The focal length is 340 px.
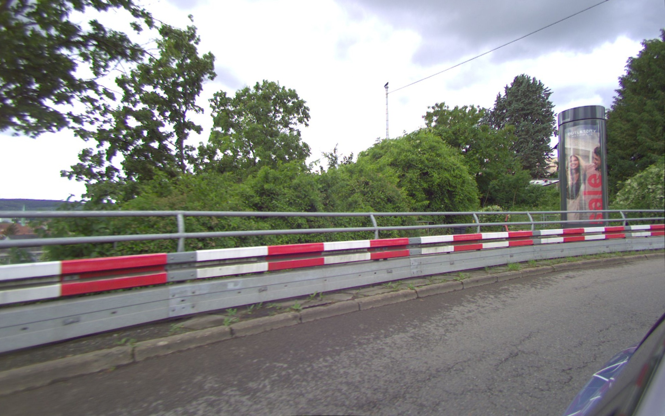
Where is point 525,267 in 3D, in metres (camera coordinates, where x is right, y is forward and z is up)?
(4.15, 7.22, -1.28)

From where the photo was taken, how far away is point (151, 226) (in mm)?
6004

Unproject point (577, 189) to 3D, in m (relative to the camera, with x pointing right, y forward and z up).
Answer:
(9.05, 12.45, 0.50)

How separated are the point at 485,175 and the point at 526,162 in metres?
7.79

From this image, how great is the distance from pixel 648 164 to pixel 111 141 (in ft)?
94.5

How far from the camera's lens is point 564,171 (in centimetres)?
1291

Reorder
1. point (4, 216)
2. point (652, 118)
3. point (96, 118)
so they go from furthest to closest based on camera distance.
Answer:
point (652, 118), point (96, 118), point (4, 216)

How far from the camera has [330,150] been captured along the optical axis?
678 inches

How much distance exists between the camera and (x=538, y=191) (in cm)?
3477

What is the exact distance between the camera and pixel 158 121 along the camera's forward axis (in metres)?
13.9

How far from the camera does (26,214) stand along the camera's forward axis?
10.2ft

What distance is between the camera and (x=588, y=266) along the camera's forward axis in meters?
8.04

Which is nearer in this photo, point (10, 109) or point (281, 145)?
point (10, 109)

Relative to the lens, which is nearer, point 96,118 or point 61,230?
point 61,230

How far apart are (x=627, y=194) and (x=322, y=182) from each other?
65.0 ft

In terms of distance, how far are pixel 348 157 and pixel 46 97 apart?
2043 centimetres

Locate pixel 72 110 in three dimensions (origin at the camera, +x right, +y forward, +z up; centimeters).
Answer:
(-494, 666, 174)

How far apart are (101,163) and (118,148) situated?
1538 millimetres

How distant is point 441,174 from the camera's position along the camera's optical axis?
49.8 feet

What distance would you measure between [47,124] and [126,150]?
826 centimetres

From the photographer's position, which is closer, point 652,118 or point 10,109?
point 10,109

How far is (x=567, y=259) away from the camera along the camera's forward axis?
26.7 ft

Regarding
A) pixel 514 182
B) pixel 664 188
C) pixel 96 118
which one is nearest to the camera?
pixel 96 118
